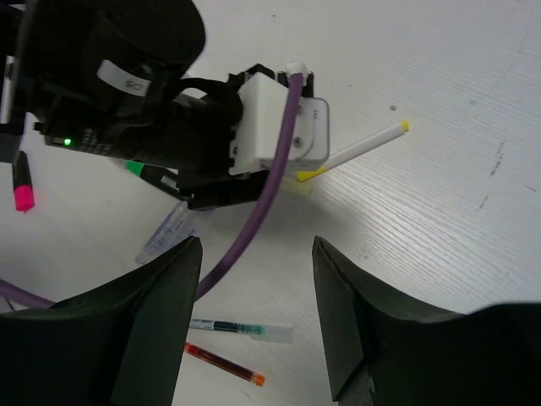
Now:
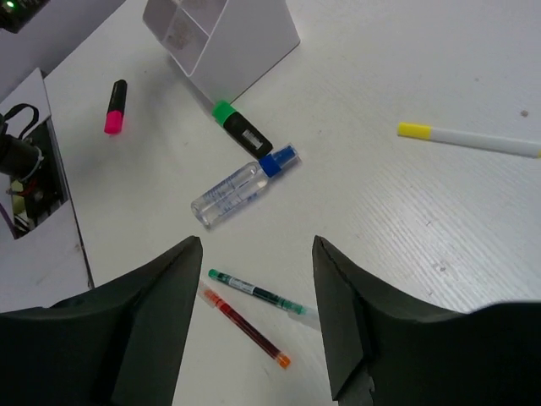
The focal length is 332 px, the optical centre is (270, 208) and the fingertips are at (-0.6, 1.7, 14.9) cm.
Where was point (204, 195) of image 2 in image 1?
[145, 248]
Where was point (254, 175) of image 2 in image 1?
[186, 213]
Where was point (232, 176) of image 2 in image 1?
[165, 221]
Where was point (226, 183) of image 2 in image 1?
[163, 230]
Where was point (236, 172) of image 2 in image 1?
[168, 217]
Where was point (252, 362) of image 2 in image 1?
[231, 390]
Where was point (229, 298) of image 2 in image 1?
[193, 339]
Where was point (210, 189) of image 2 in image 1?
[148, 241]
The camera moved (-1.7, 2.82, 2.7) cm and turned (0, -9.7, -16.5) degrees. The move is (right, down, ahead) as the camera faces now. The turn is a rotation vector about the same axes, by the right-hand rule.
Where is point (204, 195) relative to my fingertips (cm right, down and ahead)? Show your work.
In image 1: (145, 248)
Lens distortion: small
Corrected for the turn = (145, 248) rotated by (0, 9.7, 16.5) degrees = (199, 219)
Shift in y = 219 - 195 = 24 px
Pixels from centre = 219 - 208 = 11 px
Depth = (focal length * move down - pixels from centre * move ahead) / shift = (332 * 2.82 - 11 * 2.7) / 24 = (936.24 - 29.7) / 24 = 906.54 / 24 = 37.8 cm
Right of the camera = (x - centre x) * depth / focal length = (204 - 270) * 37.8 / 332 = -7.5 cm
Down from the camera = (y - centre y) * depth / focal length = (195 - 208) * 37.8 / 332 = -1.5 cm
Offset = (right, down, depth) - fingertips = (-7.5, -1.5, 37.8) - (-0.6, 1.7, 14.9) = (-6.9, -3.2, 22.9) cm
Is that point where the fingertips would close? no
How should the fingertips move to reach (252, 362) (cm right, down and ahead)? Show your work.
In image 1: (231, 390)
Lens distortion: small
Corrected for the turn = (231, 390) rotated by (0, 9.7, 16.5) degrees = (237, 376)
Shift in x = 237 - 252 = -15 px
Pixels from centre = 237 - 270 = -33 px
Depth = (focal length * move right - pixels from centre * move ahead) / shift = (332 * (-1.7) - (-33) * 2.7) / (-15) = (-564.4 - (-89.1)) / (-15) = -475.3 / (-15) = 31.7 cm
Right of the camera = (x - centre x) * depth / focal length = (252 - 270) * 31.7 / 332 = -1.7 cm
Down from the camera = (y - centre y) * depth / focal length = (362 - 208) * 31.7 / 332 = 14.7 cm
Offset = (right, down, depth) - fingertips = (-1.7, 14.7, 31.7) - (-0.6, 1.7, 14.9) = (-1.1, 13.0, 16.8) cm
Is that point where the fingertips would close? no
